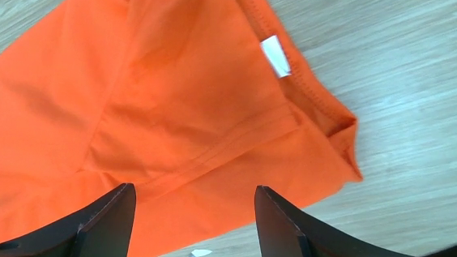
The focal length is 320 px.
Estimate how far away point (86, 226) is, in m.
0.09
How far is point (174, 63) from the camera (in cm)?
23.2
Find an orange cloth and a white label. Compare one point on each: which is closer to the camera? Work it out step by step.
Orange cloth: at (144, 83), depth: about 24.4 cm
White label: at (272, 49), depth: about 21.1 cm
Compare the depths: 21.1 < 24.4
Closer: white label
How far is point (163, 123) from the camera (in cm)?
24.6
